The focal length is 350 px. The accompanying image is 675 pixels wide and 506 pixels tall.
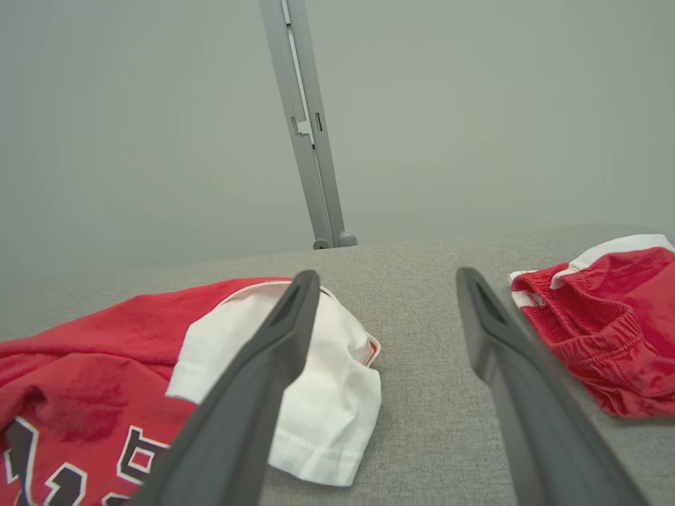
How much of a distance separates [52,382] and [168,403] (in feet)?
0.229

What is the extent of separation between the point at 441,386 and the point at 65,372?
24.1 cm

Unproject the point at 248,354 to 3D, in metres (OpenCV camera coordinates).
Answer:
(-0.020, 0.023, 0.080)

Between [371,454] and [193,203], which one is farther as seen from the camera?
[193,203]

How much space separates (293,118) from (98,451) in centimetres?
59.5

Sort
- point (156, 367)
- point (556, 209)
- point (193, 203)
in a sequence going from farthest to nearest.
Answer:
point (193, 203) → point (556, 209) → point (156, 367)

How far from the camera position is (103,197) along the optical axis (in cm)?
80.0

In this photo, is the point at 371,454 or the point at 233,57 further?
the point at 233,57

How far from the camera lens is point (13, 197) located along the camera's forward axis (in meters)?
0.825

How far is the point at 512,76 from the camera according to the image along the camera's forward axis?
1.954 feet

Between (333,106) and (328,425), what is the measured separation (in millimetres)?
602

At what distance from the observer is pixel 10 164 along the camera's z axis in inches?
30.95

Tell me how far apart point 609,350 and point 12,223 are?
114.3cm

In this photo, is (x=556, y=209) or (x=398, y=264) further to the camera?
(x=556, y=209)

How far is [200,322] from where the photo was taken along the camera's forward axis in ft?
0.696

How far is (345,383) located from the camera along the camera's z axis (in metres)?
0.205

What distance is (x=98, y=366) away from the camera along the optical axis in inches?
9.29

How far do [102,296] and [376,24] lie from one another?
58.7 centimetres

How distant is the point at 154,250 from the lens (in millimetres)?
849

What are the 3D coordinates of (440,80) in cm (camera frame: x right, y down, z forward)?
(18.8, -31.6, 61.6)

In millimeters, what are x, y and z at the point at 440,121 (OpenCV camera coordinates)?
(197, -253, 650)

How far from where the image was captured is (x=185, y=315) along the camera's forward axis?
0.261 m

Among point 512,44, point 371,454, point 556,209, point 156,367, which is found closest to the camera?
point 371,454
